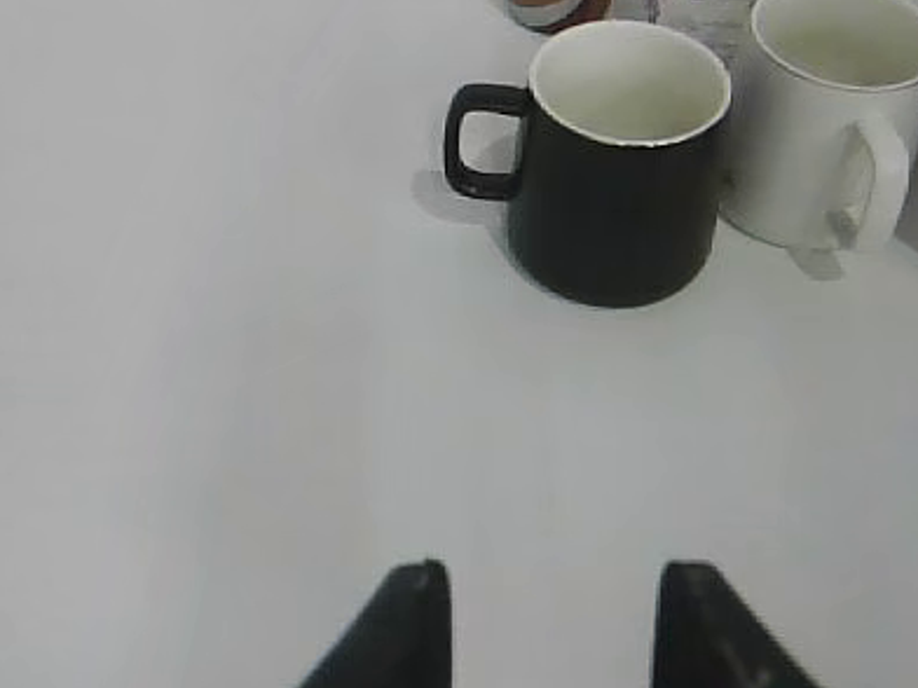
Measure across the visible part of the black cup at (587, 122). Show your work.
Physical span ≈ 11.1 cm
Edges: (564, 295), (601, 21)
Span in the image = √((601 - 564)² + (295 - 21)²) = 276 px
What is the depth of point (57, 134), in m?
0.54
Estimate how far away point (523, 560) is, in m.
0.40
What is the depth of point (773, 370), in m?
0.46
